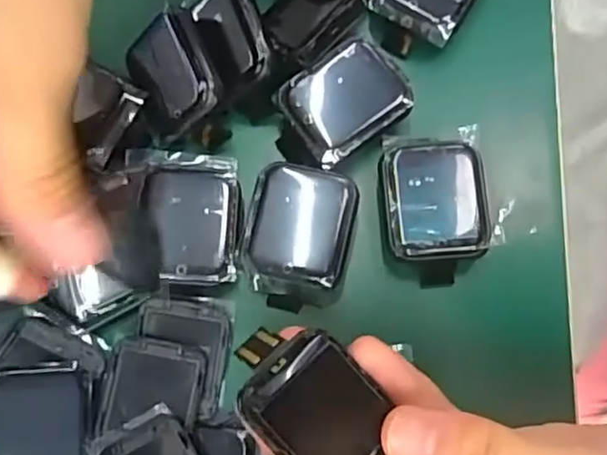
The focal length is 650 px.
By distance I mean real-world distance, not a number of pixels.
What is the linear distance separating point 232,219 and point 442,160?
3.02 inches

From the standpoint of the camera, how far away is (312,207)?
0.227m

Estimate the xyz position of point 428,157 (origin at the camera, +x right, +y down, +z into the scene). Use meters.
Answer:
(0.044, -0.025, 0.230)

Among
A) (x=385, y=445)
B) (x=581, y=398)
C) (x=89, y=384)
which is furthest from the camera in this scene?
(x=581, y=398)

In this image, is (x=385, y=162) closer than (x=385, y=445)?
No

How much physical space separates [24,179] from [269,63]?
0.351 ft

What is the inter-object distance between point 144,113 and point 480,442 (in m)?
0.162

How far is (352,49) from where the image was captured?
0.239m

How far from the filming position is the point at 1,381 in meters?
0.210

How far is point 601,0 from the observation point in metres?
0.401

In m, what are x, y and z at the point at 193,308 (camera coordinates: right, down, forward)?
(-0.038, 0.028, 0.227)

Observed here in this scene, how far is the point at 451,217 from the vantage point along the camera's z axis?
0.225 meters

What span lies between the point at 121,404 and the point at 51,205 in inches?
3.50

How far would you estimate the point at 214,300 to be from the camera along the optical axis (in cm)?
22.8

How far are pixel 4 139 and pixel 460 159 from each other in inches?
5.79

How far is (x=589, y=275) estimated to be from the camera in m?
0.396

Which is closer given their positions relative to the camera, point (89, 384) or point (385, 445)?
point (385, 445)

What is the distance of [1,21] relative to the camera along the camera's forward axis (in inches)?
5.29

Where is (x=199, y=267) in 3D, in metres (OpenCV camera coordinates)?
(-0.036, 0.014, 0.223)

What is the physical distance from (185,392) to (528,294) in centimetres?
13.6

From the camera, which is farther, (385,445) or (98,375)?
(98,375)

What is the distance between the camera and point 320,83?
0.777 ft

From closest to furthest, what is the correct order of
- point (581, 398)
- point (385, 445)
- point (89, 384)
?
point (385, 445) → point (89, 384) → point (581, 398)
